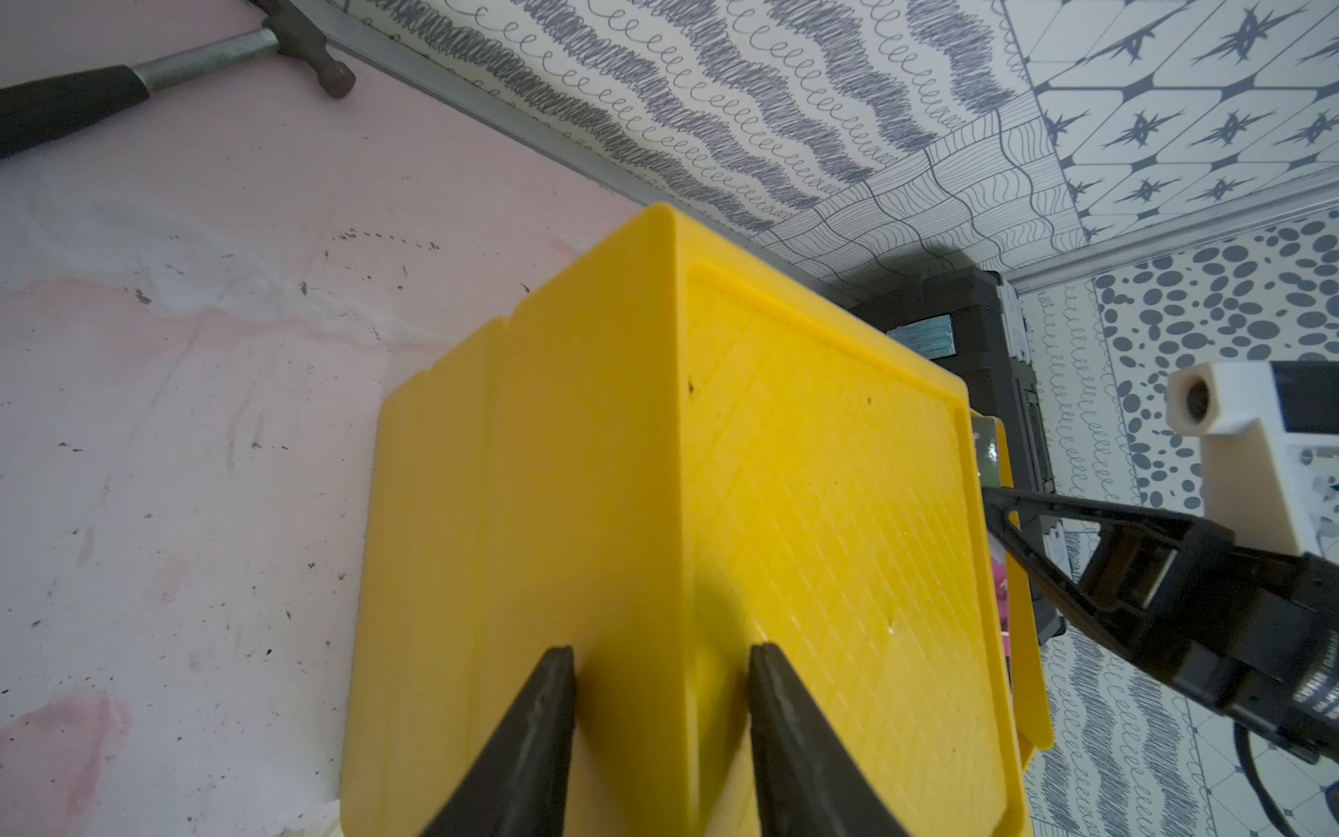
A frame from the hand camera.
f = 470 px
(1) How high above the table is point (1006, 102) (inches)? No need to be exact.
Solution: Its height is 10 in.
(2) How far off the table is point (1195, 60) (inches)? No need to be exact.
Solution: It's 13 in up.
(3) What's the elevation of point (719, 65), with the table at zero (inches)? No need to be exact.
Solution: Its height is 5 in.
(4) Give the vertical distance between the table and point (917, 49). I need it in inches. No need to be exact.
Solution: Its height is 8 in.
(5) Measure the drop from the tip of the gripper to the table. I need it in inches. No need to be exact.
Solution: The tips are 8 in up.
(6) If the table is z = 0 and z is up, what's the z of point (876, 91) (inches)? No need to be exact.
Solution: Its height is 7 in.
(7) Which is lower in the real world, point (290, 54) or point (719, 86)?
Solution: It's point (290, 54).
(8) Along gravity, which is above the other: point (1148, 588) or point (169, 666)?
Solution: It's point (1148, 588).
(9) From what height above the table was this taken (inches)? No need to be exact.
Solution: The camera is at 11 in.
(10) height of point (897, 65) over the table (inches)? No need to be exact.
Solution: It's 8 in up.
